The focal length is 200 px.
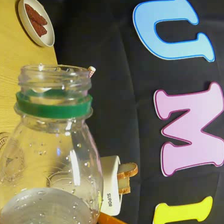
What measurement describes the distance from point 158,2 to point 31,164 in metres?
0.857

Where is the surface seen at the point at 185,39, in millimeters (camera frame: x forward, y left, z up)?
(685, -307, 320)

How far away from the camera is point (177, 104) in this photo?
68.7cm

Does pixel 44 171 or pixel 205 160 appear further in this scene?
pixel 205 160

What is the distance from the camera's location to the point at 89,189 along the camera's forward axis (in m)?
0.091

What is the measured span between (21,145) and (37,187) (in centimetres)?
2.4

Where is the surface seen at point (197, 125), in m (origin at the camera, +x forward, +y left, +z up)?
(0.687, -0.324, -0.048)

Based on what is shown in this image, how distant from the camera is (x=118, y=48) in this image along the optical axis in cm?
69.8

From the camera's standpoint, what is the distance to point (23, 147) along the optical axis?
0.080 meters

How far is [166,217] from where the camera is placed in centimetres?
70.4

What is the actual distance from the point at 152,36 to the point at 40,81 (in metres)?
0.715

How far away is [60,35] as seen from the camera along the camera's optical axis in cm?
71.5

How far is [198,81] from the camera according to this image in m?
0.685

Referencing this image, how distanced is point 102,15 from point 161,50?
269 millimetres

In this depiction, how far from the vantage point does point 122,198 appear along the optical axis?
2.322 ft

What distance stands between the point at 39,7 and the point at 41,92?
2.266 feet

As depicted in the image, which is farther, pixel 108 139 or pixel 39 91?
pixel 108 139

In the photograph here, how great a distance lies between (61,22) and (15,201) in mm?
803

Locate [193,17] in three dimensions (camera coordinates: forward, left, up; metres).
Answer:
(0.681, -0.375, 0.441)

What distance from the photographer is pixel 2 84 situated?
13.36 inches
